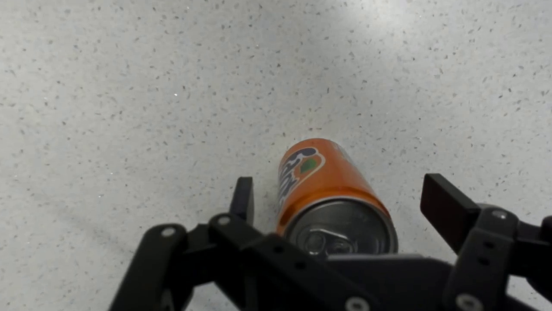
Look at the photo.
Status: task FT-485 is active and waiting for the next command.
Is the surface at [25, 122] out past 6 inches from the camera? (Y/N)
Y
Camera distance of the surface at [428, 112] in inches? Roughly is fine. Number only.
9
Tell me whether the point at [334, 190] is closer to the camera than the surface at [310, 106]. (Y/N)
Y
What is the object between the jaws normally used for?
It is normally used to hold a drink.
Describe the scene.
A black gripper reaches in from the bottom of the view over a pale, speckled surface. An orange drink can with a silver top sits between its jaws. The rest of the surface in view is empty.
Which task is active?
The active task is FT-485.
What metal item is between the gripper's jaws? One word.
Can
